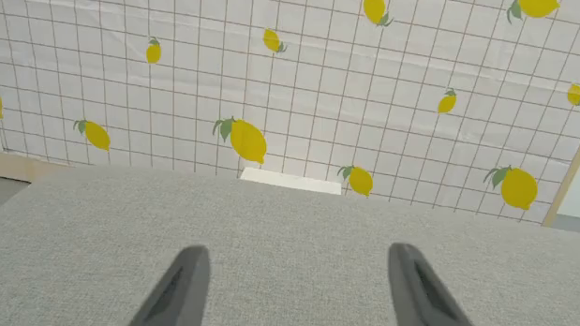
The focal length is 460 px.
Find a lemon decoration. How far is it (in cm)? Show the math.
Location: (239, 132)
Endpoints: (224, 120), (263, 155)
Size in pixels = √((263 − 224)² + (155 − 120)²) = 52 px
True size ≈ 11.2 cm
Depth = focal length × true size / size in pixels = 460 × 11.2 / 52 = 99.1 cm
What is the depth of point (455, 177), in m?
0.97
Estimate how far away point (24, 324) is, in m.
0.28
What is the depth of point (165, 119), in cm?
97.1
